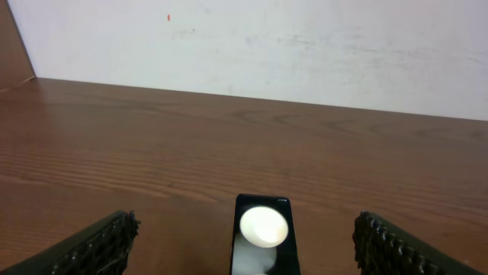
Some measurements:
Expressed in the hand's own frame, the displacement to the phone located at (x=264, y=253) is 20 mm right, 149 mm down and 108 mm forward.
